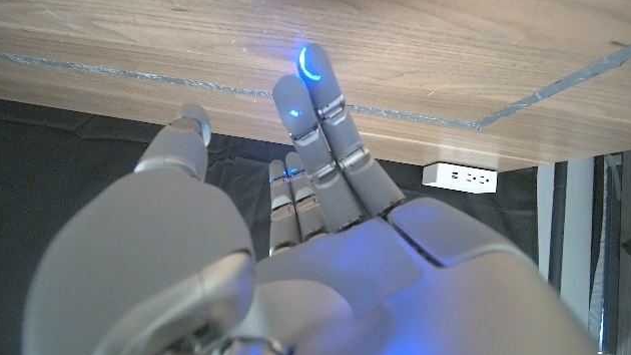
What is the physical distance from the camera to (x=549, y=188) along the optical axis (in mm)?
495

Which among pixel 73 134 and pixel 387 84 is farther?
pixel 73 134

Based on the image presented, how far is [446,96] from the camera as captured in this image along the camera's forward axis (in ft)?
0.854

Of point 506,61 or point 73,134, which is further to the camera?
point 73,134

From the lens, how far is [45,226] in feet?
1.770

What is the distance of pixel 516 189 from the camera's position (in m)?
0.528

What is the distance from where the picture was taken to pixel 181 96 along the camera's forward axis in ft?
1.233

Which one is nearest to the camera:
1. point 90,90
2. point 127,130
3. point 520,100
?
point 520,100

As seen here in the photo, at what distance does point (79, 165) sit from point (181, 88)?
18.43 inches

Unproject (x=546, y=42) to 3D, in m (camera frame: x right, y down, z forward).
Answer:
(0.171, -0.091, 0.173)

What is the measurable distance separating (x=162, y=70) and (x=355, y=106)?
0.265 m

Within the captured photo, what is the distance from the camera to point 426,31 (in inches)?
7.02

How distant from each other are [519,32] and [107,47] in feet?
1.350

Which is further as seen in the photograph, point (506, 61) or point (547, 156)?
point (547, 156)

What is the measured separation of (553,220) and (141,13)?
749mm

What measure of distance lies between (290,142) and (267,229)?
0.201 m

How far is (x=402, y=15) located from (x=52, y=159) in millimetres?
848

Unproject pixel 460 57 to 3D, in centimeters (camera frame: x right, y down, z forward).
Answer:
(12.5, -9.5, 19.9)

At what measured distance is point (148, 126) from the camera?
1.893ft

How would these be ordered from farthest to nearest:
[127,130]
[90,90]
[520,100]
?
[127,130] > [90,90] > [520,100]

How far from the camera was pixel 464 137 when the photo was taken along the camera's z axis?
36.1 cm

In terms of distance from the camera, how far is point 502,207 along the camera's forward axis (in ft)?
1.754

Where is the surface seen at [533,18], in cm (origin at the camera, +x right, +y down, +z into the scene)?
(14.5, -9.7, 15.6)
